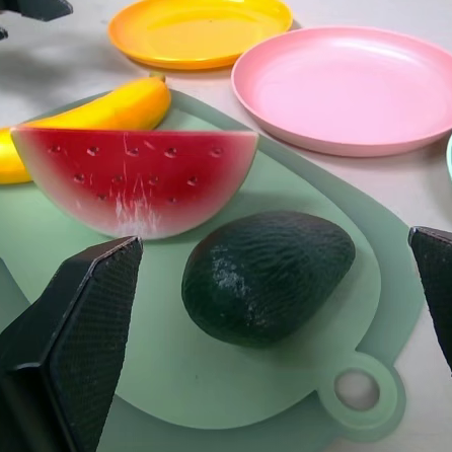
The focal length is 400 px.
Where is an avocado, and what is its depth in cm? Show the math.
Position in the image: (266, 271)
Edge pixels: (220, 227), (311, 318)
Span in the image = √((311 - 220)² + (318 - 227)²) = 129 px
True span ≈ 5.7 cm
Depth = focal length · true span / span in the image = 400 · 5.7 / 129 = 17.7 cm
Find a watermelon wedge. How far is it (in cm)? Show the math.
Position in the image: (146, 184)
Edge pixels: (34, 181), (240, 186)
Span in the image = √((240 - 34)² + (186 - 181)²) = 206 px
True span ≈ 11.2 cm
Depth = focal length · true span / span in the image = 400 · 11.2 / 206 = 21.7 cm
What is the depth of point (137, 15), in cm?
46.9
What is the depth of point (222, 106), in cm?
32.4
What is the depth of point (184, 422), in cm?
15.9
